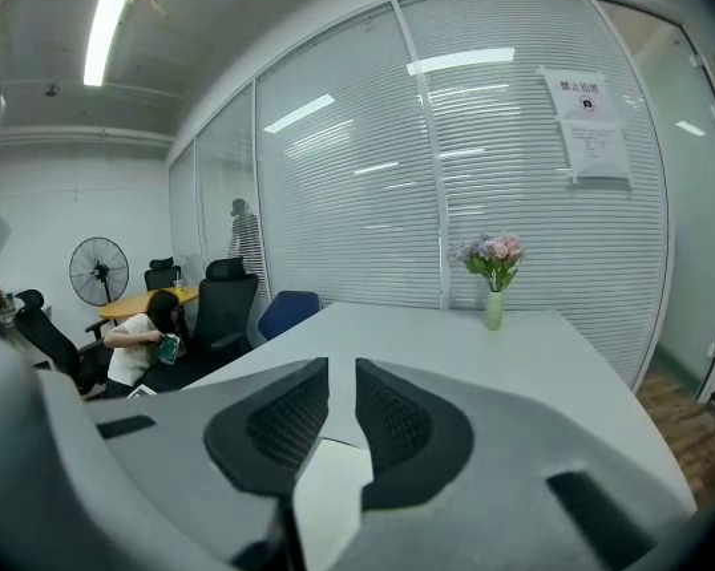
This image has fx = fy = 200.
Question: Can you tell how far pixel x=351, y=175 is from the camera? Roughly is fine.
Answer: 85 cm

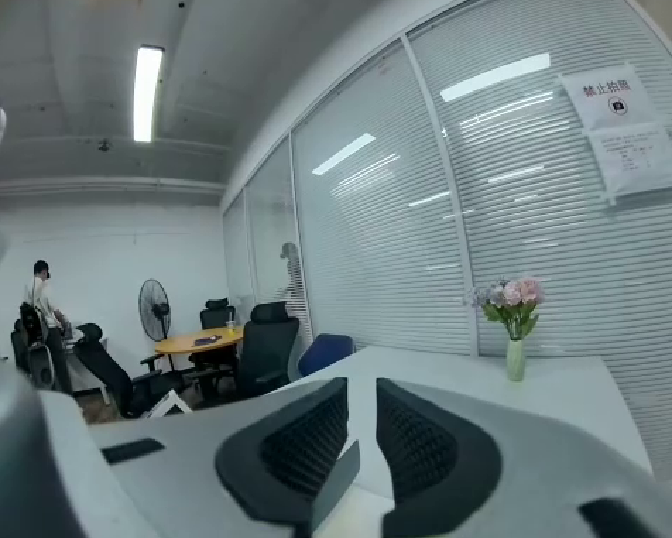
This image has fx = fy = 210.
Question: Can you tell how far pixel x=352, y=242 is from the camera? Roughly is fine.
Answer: 116 cm

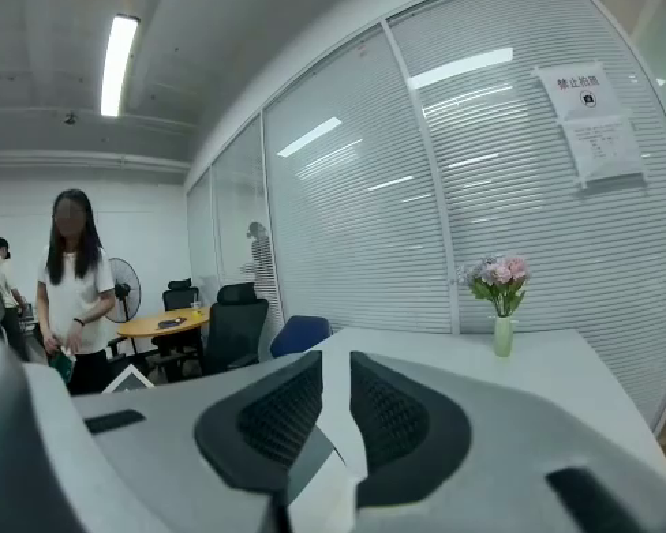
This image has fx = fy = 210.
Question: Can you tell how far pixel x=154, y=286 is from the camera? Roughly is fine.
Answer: 243 cm

